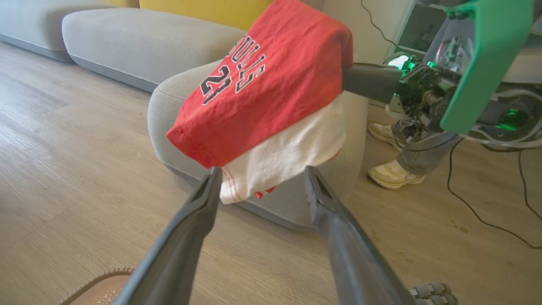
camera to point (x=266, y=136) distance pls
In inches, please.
6.0
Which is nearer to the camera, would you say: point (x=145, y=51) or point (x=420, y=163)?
point (x=420, y=163)
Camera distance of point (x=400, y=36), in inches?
53.1
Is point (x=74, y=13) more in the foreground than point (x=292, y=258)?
no
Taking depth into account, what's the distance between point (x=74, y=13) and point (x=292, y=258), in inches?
67.3
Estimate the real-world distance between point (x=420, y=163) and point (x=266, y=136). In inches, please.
34.6
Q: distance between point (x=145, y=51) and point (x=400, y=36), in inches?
60.8
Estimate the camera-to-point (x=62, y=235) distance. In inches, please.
20.8
